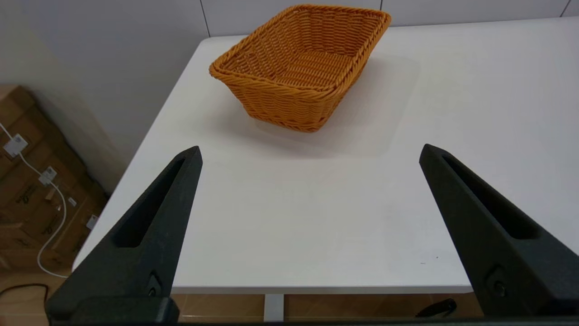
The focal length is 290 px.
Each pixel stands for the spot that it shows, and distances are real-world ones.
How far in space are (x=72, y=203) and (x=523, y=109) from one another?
1398mm

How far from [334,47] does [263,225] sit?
0.425 metres

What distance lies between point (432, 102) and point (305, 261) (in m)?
0.343

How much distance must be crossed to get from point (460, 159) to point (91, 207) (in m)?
1.365

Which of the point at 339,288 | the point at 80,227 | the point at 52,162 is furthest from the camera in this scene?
the point at 80,227

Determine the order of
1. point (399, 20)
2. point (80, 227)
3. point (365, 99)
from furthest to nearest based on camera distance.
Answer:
1. point (80, 227)
2. point (399, 20)
3. point (365, 99)

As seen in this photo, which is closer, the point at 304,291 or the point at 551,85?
the point at 304,291

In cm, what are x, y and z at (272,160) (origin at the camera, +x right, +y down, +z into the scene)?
(-3.0, -0.8, 39.4)

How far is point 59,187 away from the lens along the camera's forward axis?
1053 mm

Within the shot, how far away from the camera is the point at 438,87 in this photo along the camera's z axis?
0.501 metres

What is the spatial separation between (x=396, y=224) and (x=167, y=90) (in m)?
0.781

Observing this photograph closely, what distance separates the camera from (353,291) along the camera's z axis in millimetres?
273

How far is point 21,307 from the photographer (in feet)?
3.556

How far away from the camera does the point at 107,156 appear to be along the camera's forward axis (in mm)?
1092

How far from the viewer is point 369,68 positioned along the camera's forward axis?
55.9cm

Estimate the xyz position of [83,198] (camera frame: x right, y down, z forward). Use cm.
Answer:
(-85.1, 12.8, 117.2)

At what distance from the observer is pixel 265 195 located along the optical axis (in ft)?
1.159

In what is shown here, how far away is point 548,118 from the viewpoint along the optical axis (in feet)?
1.404

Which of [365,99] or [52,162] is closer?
[365,99]

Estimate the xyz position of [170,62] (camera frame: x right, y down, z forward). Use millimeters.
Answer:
(-335, -283, 789)

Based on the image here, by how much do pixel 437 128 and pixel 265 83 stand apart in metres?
0.258

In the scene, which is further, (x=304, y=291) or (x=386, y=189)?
(x=386, y=189)

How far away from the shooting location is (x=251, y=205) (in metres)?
0.344
